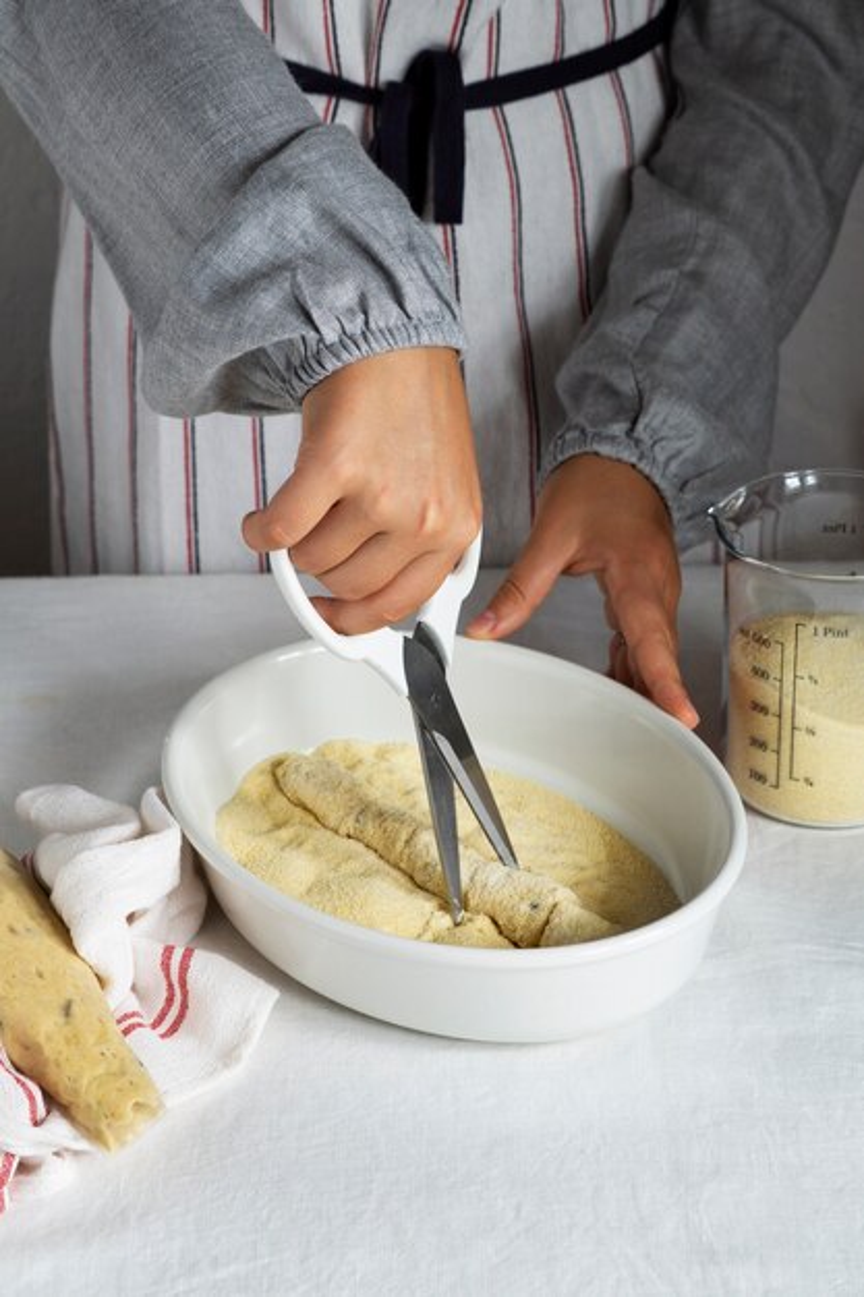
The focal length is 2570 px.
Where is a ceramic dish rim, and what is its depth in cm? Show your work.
Position in the image: (456, 952)
Edge pixels: (166, 798), (738, 873)
Size in pixels = sqrt((738 - 166)^2 + (873 - 798)^2) = 577 px
Real size ≈ 24.2 cm
Depth = focal length * real size / size in pixels = 2570 * 24.2 / 577 = 107.8 cm
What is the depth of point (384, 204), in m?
1.13
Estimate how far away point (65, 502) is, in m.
1.69
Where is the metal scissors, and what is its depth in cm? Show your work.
Position in the image: (427, 705)
Edge pixels: (286, 552), (510, 867)
Size in pixels = sqrt((510 - 286)^2 + (867 - 552)^2) = 387 px
Real size ≈ 17.8 cm
Depth = focal length * real size / size in pixels = 2570 * 17.8 / 387 = 118.2 cm
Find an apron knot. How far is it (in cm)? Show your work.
Position in the image: (425, 133)
Edge pixels: (421, 50), (438, 222)
Size in pixels = sqrt((438 - 421)^2 + (222 - 50)^2) = 173 px
Real size ≈ 10.0 cm
Depth = focal length * real size / size in pixels = 2570 * 10.0 / 173 = 148.6 cm
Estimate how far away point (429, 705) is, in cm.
119.1
